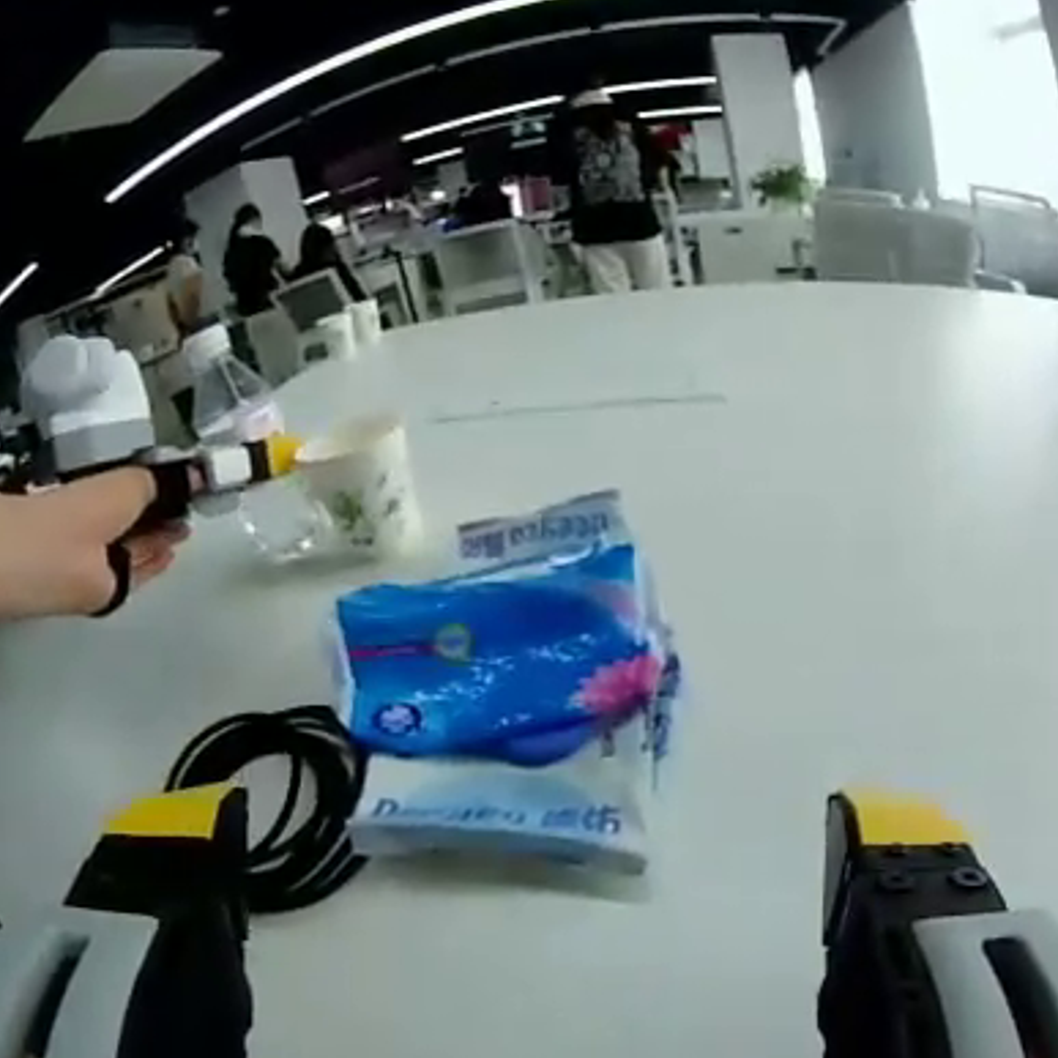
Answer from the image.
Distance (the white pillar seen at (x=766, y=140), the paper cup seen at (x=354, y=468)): 577 centimeters
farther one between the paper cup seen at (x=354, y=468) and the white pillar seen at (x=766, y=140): the white pillar
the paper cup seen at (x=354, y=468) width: 7 centimeters
